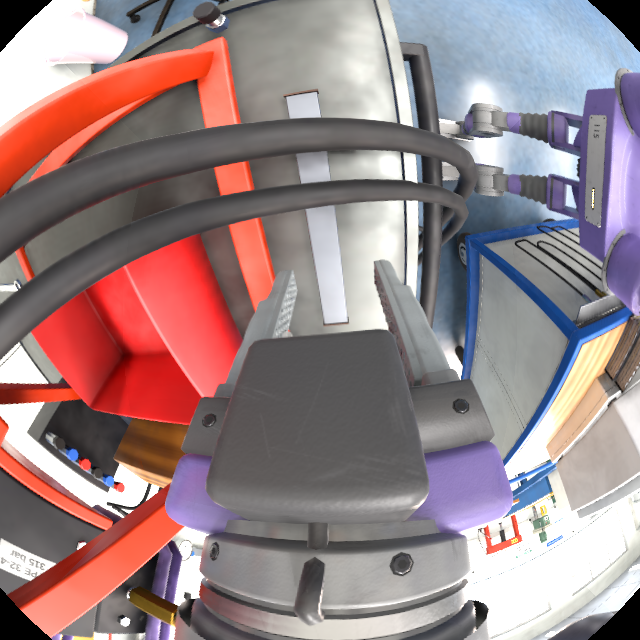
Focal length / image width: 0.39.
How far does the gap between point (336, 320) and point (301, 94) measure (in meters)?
0.215

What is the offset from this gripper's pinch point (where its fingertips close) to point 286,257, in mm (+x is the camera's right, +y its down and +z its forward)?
(-42, -31, 69)

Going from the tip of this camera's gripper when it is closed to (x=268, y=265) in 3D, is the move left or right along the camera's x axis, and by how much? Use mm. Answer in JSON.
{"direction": "left", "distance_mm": 58}

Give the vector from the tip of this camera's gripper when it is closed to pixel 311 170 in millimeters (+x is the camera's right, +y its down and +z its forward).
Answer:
(-16, -90, 10)

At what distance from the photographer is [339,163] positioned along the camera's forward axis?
0.595 ft

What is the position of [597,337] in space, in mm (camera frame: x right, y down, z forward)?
(621, 39, 312)

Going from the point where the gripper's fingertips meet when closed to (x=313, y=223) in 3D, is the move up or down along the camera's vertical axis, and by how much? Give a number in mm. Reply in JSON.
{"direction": "up", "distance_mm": 52}

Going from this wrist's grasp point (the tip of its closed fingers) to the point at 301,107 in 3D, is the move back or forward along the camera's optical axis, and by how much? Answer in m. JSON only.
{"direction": "back", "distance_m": 0.021}

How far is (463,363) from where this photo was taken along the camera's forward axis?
1.227 m

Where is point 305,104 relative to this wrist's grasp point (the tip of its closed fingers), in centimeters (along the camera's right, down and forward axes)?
(-2.1, -13.6, -2.3)

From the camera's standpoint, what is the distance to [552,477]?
137.0cm

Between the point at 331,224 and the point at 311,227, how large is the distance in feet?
0.057

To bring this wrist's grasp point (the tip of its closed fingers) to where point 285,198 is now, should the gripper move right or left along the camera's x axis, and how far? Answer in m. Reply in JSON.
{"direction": "left", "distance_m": 0.030}

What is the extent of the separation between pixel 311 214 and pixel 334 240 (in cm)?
3.1

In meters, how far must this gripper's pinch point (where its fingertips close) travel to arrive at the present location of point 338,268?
0.064

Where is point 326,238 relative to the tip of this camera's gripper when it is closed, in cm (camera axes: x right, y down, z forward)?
(-0.4, -4.1, 4.5)

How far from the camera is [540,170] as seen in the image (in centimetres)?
78.0

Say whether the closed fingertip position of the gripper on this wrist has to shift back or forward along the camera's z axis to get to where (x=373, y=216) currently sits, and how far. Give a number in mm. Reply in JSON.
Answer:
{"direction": "forward", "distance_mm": 42}

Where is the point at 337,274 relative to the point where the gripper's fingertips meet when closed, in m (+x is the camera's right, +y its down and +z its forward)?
(0.007, -0.013, 0.065)

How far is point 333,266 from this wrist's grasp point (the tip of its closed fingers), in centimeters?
6.3
